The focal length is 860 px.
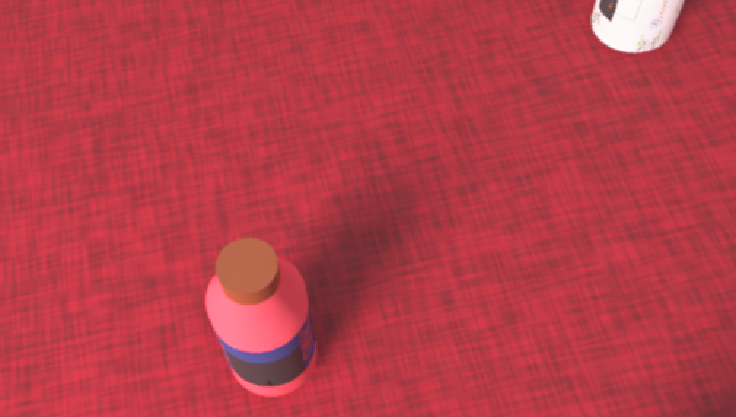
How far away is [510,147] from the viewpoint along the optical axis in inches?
22.47

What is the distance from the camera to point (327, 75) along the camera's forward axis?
60.6 cm

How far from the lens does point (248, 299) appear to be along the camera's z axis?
15.72 inches

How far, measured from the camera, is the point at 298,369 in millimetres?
466

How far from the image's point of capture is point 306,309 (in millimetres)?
436

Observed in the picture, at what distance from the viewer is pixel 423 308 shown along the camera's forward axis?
51.2 centimetres

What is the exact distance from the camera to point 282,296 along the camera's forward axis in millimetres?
414

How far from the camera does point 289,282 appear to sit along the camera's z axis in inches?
16.56

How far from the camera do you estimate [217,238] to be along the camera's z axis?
539mm
